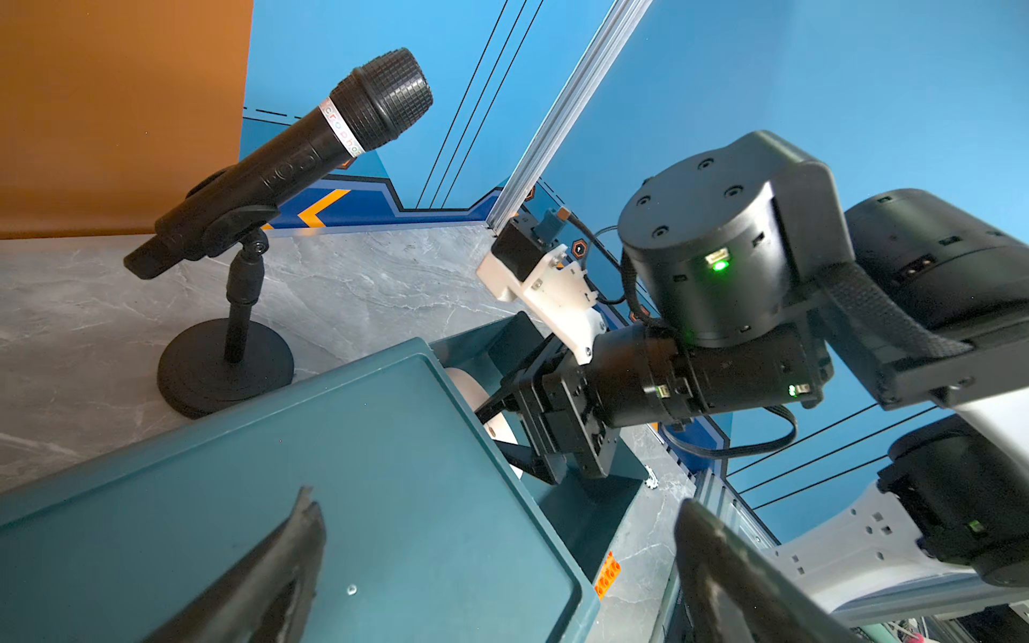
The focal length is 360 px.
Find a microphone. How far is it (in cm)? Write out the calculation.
Location: (380, 99)
Opposite edges: (140, 277), (420, 70)
Size in pixels = sqrt((420 - 140)^2 + (277 - 70)^2) = 348 px
Physical size: about 23.0 cm
Depth = focal length * physical size / size in pixels = 360 * 23.0 / 348 = 23.8 cm
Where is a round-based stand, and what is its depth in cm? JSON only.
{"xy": [201, 382], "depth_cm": 34.7}
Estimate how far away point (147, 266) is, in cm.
24.1
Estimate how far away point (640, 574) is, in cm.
49.5
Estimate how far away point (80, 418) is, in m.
0.298
